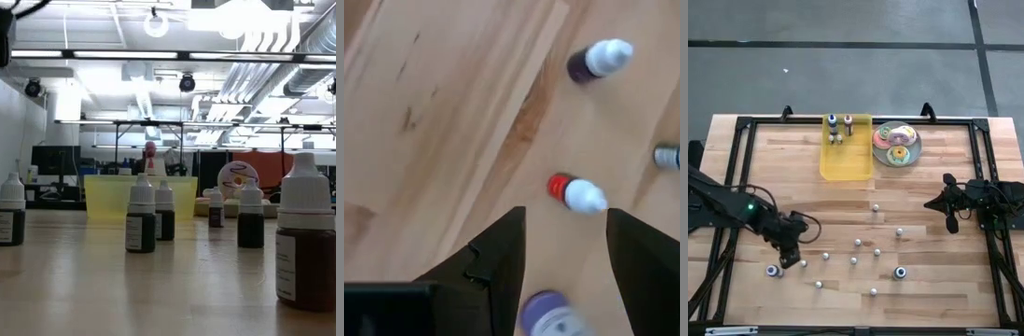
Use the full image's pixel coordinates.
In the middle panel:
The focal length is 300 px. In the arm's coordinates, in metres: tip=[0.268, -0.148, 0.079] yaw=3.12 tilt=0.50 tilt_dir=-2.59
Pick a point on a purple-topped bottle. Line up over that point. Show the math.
Purple-topped bottle: at (551, 318)
Where the gripper would land: (507, 193)
Error right in the picture ≈ 0.020 m
Error up in the picture ≈ -0.074 m
Picture right, in the arm's axes = (cos(yaw), sin(yaw)) = (cos(3.12), sin(3.12)) = (-1.000, 0.022)
Picture up, in the arm's axes = (-sin(yaw), cos(yaw)) = (-0.022, -1.000)
Move = error right · picture right + error up · picture up = 0.020 · (-1.000, 0.022) + (-0.074) · (-0.022, -1.000) = (-0.018, 0.074) m
Goal = tip + move = (0.268, -0.148) + (-0.018, 0.074) = (0.250, -0.074) m
Distance to move = √((-0.018)² + 0.074²) = 0.076 m
Lined up before the move (within 0.02 m)? 0.076 ≥ 0.02, so no
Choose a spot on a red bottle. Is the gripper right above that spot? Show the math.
Red bottle: at (575, 192)
Where the gripper would land: (507, 193)
Error right in the picture ≈ 0.026 m
Error up in the picture ≈ 0.004 m
Picture right, in the arm's axes = (cos(yaw), sin(yaw)) = (cos(3.12), sin(3.12)) = (-1.000, 0.022)
Picture up, in the arm's axes = (-sin(yaw), cos(yaw)) = (-0.022, -1.000)
Move = error right · picture right + error up · picture up = 0.026 · (-1.000, 0.022) + 0.004 · (-0.022, -1.000) = (-0.026, -0.003) m
Goal = tip + move = (0.268, -0.148) + (-0.026, -0.003) = (0.242, -0.151) m
Distance to move = √((-0.026)² + (-0.003)²) = 0.026 m
Lined up (within 0.02 m)? 0.026 ≥ 0.02, so no
